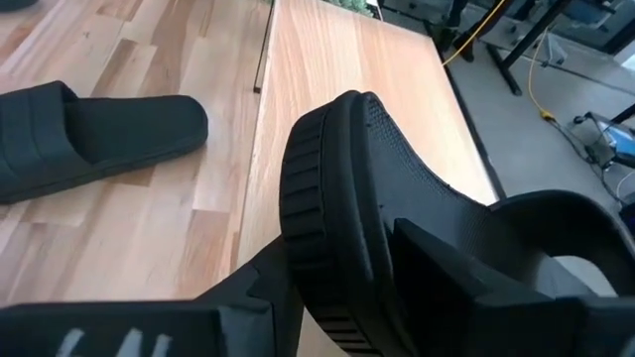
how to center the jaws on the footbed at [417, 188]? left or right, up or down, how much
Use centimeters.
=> 2.8 centimeters to the right; 0.4 centimeters up.
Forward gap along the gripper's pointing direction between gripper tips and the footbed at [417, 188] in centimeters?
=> Approximately 2.9 centimeters.
